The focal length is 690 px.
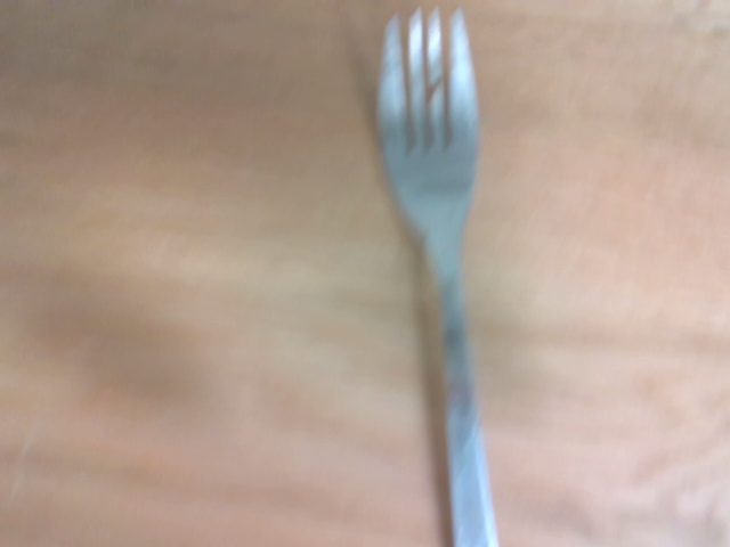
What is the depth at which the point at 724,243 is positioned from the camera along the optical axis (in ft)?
0.74

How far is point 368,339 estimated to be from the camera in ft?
0.75

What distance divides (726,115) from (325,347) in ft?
0.50

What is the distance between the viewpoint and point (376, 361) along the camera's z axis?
227 millimetres

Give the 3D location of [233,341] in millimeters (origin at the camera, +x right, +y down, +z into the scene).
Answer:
(-43, 22, 228)

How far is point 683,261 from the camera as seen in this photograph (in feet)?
0.74

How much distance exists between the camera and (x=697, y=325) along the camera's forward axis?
225mm

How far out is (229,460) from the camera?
225 millimetres

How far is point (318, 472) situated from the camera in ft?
0.74

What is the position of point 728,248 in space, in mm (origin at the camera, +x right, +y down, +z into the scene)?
(118, -8, 227)

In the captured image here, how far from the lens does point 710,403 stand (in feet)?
0.73

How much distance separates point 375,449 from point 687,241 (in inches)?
4.81

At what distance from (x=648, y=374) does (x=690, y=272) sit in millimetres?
36

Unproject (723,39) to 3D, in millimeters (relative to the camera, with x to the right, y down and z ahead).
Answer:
(120, -79, 232)

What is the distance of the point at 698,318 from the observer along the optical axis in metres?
0.23

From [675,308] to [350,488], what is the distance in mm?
120
